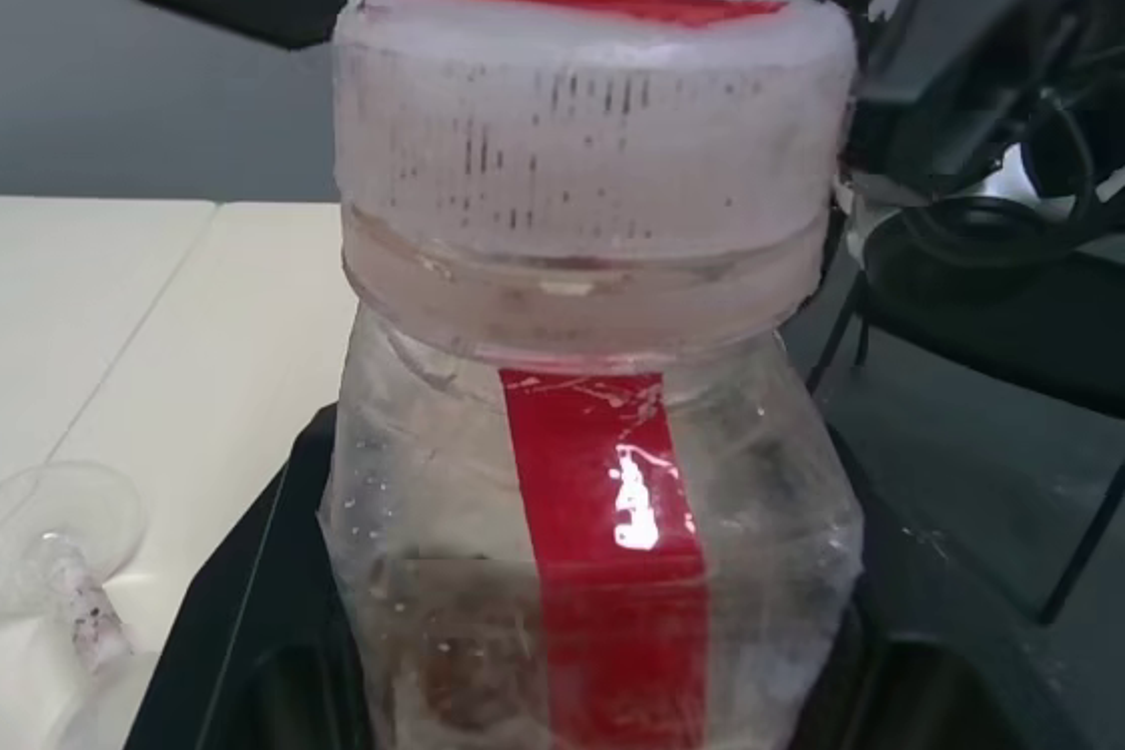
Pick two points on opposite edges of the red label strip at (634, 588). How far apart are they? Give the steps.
Real size ≈ 1.2 cm
Edge pixels: (542, 600), (705, 579)
Apparent size = sqrt((705 - 542)^2 + (600 - 579)^2) = 164 px
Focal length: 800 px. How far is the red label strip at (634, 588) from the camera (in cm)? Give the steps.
Depth = focal length * real size / apparent size = 800 * 1.2 / 164 = 5.9 cm
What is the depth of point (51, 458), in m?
0.385
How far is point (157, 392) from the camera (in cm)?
43.7
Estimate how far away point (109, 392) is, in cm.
43.6
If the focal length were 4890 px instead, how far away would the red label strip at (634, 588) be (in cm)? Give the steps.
Depth = focal length * real size / apparent size = 4890 * 1.2 / 164 = 35.8 cm
